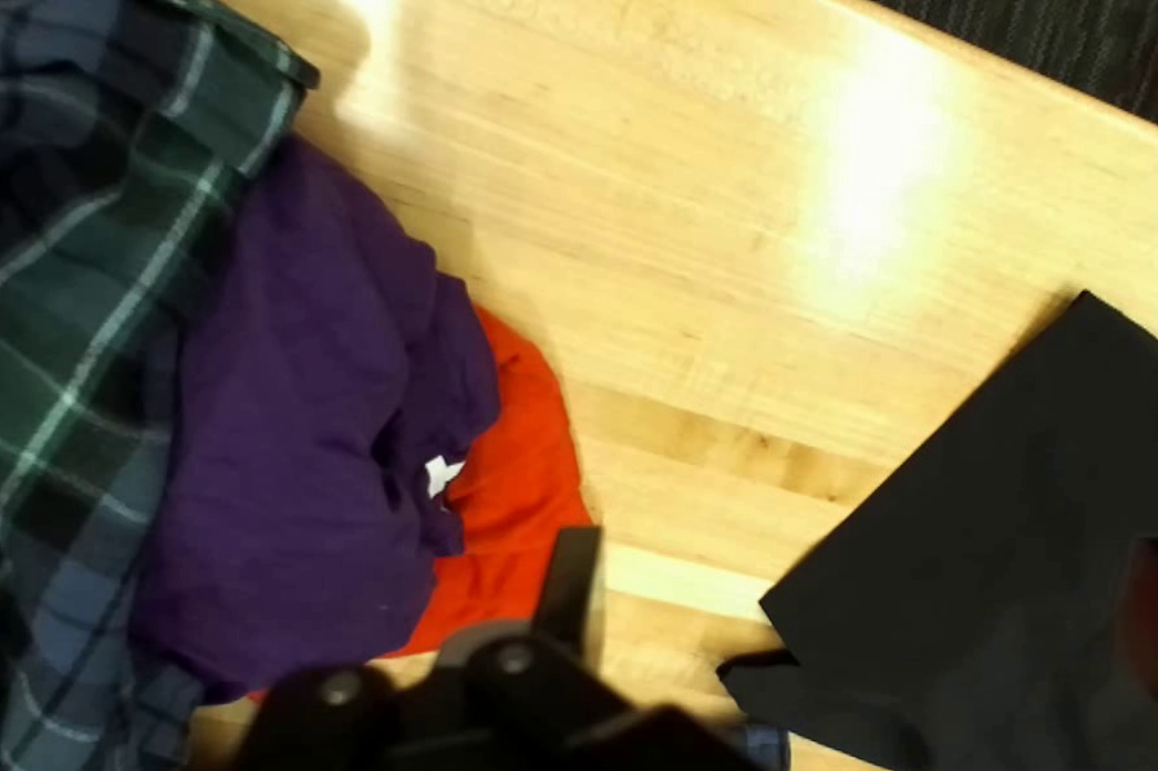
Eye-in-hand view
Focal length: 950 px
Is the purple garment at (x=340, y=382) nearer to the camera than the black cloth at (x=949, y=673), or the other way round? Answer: The purple garment.
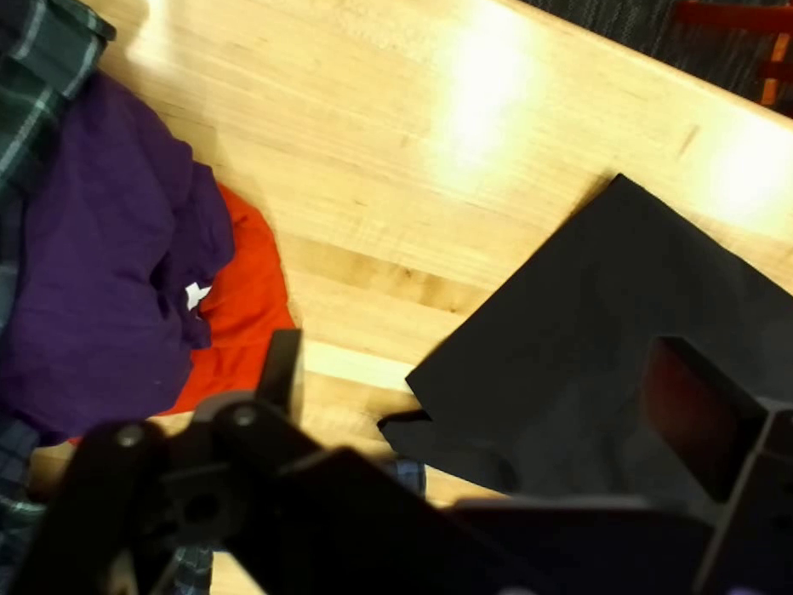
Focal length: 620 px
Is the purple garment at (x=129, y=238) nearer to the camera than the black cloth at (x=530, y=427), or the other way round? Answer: The purple garment.
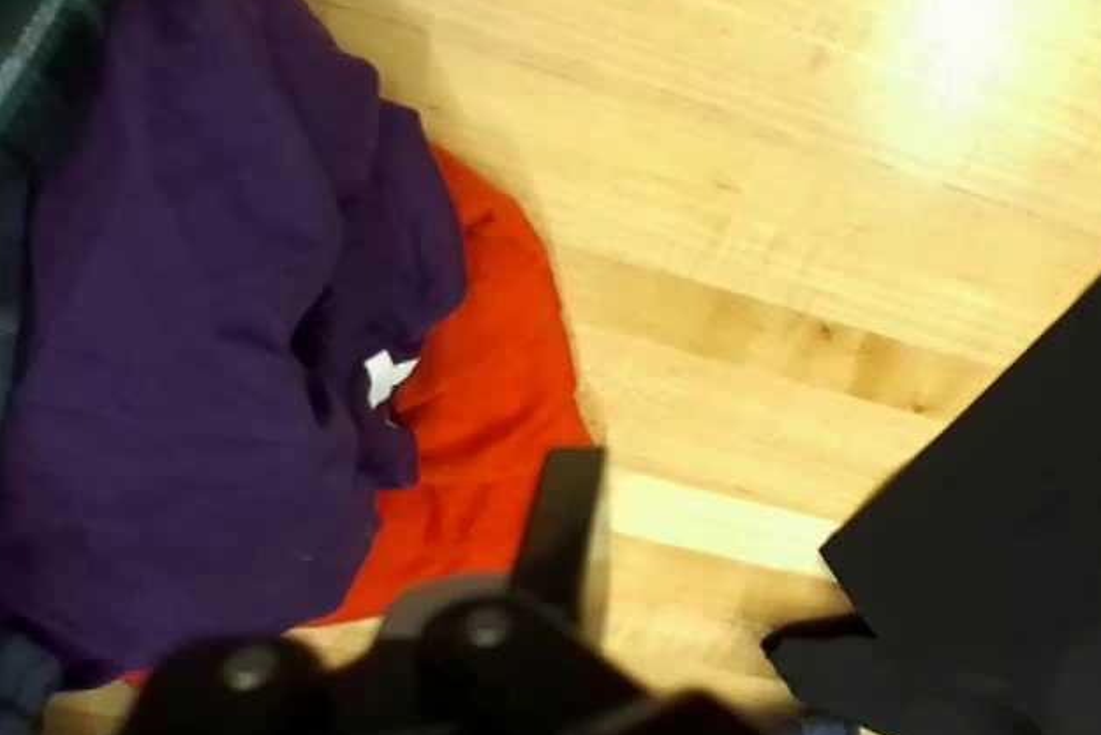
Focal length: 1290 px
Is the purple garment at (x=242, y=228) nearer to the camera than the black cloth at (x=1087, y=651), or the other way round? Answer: The purple garment.
